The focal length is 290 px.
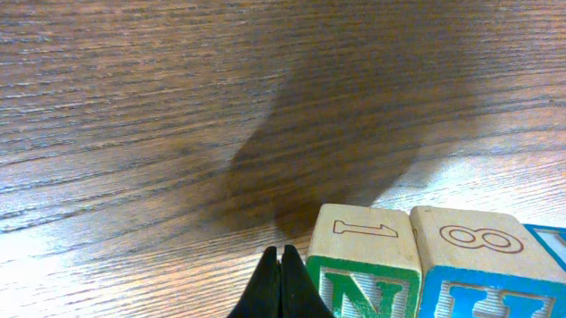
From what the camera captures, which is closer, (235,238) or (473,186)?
(235,238)

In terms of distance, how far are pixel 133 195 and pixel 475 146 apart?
0.134 meters

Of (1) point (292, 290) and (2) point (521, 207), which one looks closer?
(1) point (292, 290)

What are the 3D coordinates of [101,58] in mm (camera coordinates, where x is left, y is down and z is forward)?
(45, -25, 71)

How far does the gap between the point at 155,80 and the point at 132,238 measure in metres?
0.048

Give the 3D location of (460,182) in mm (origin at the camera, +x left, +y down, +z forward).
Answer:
(-79, 11, 128)

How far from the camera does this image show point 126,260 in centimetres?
8.9

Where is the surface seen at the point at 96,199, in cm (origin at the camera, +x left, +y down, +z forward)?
(5.2, 1.1, 8.1)

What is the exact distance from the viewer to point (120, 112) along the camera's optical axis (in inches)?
3.00

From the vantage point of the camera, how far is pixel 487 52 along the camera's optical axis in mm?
111

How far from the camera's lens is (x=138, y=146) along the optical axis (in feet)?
0.263

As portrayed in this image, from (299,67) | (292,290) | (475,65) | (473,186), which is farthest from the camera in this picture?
(473,186)

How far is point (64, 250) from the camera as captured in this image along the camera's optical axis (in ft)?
0.269

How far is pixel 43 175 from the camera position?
7.5 cm

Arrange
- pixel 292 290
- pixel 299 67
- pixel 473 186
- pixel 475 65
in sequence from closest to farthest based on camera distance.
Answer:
pixel 292 290
pixel 299 67
pixel 475 65
pixel 473 186

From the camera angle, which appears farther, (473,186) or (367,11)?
(473,186)

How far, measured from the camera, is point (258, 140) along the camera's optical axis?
91mm

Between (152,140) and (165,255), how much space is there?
0.125 feet

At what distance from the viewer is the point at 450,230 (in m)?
0.086

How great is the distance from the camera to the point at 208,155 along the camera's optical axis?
88 millimetres

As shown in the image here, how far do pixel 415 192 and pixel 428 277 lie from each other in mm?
53

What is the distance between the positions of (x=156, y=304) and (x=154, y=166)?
0.161 feet
